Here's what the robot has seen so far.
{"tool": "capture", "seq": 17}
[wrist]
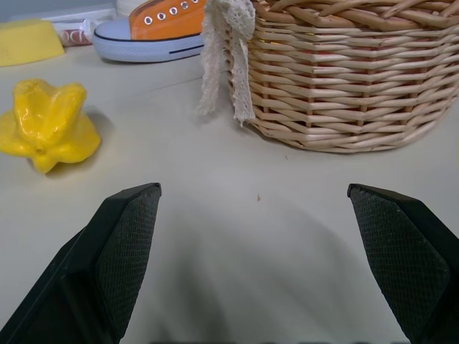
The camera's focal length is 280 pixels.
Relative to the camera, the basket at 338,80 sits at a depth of 174 mm.
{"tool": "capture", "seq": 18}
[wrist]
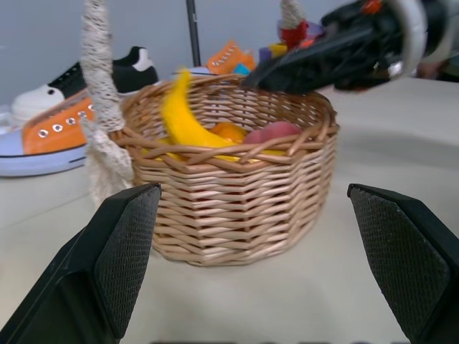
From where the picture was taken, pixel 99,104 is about 187 mm away.
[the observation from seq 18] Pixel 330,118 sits 222 mm from the camera.
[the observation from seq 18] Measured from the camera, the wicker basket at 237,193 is 185 mm away.
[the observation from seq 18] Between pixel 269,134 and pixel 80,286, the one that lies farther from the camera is pixel 269,134.
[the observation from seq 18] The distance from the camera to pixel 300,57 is 171 mm.
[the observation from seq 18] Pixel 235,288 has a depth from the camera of 198 mm.
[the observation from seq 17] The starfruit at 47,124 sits 191 mm from the camera.
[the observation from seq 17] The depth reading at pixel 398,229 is 73 mm.
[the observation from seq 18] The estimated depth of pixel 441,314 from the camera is 61 mm.
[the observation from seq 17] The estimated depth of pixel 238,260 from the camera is 140 mm.
